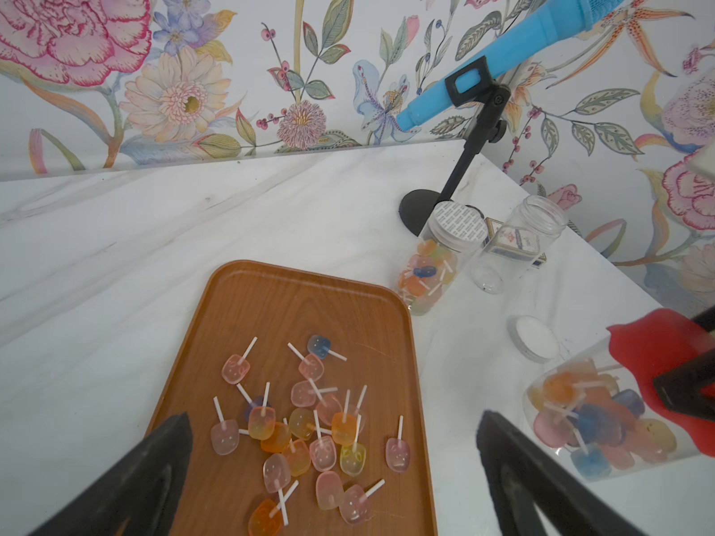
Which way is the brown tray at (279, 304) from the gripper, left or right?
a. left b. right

a. left

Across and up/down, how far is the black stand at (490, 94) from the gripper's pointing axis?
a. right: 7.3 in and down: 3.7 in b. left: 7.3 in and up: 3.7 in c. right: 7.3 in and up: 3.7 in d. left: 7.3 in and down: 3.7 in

c. right: 7.3 in and up: 3.7 in

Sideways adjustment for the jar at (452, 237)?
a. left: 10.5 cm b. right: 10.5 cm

b. right: 10.5 cm

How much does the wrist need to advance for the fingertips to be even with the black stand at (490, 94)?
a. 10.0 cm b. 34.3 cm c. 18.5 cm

b. 34.3 cm

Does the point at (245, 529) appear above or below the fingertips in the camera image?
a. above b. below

b. below

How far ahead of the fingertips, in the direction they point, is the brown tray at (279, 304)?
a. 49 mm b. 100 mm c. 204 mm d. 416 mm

c. 204 mm

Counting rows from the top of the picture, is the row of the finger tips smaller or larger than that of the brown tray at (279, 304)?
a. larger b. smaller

a. larger

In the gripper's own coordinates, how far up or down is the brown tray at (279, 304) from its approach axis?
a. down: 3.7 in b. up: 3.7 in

a. down: 3.7 in

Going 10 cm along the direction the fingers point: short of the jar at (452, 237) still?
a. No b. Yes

b. Yes

